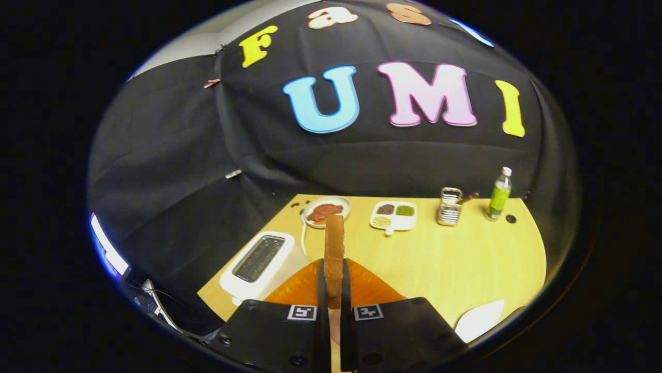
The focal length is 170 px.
The toaster at (261, 264) sits 273mm from the camera.
Pixel (469, 151) sits 481mm from the camera.
Pixel (257, 304) sits 67mm from the camera.
Pixel (241, 124) sits 803mm from the camera.
Pixel (242, 133) sits 836mm from the camera.
Pixel (410, 292) sits 300mm from the camera.
From the viewpoint of this photo, pixel (372, 125) is 585mm away.
